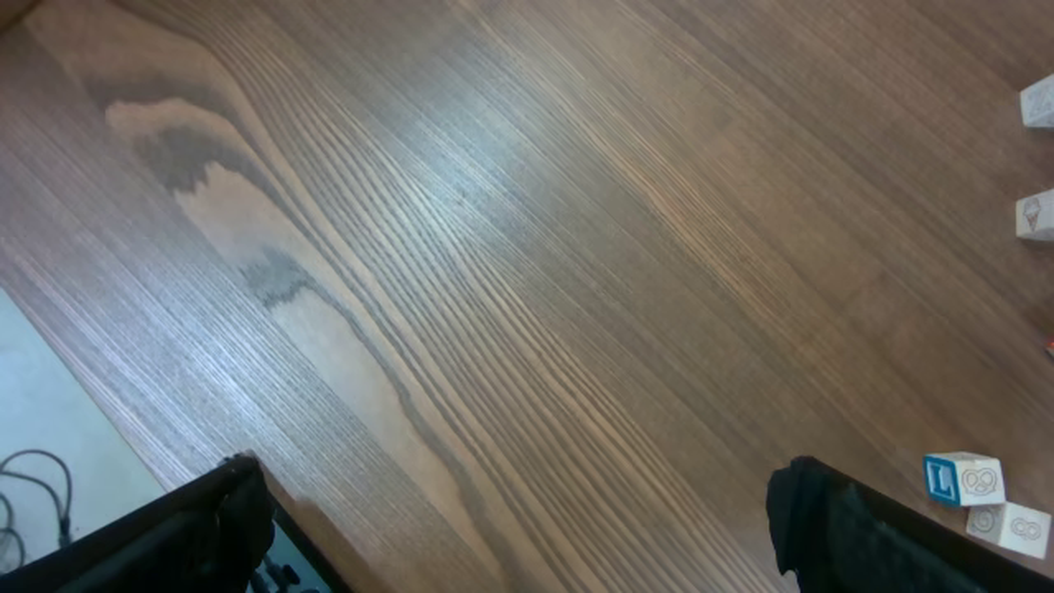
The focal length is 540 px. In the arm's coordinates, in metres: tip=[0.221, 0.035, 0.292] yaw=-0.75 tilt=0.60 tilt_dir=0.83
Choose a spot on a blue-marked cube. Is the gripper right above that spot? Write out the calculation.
Blue-marked cube: at (964, 475)
Going straight down, the gripper lands at: (528, 401)
Gap right in the picture ≈ 0.296 m
Gap up in the picture ≈ -0.046 m
Picture right, in the arm's axes = (cos(yaw), sin(yaw)) = (cos(-0.75), sin(-0.75)) = (0.732, -0.682)
Picture up, in the arm's axes = (-sin(yaw), cos(yaw)) = (0.682, 0.732)
Move = gap right × picture right + gap up × picture up = 0.296 × (0.732, -0.682) + (-0.046) × (0.682, 0.732) = (0.185, -0.236) m
Goal = tip + move = (0.221, 0.035) + (0.185, -0.236) = (0.406, -0.201) m
Length of the move = √(0.185² + (-0.236)²) = 0.300 m
Lined up (within 0.02 m)? 0.300 ≥ 0.02, so no
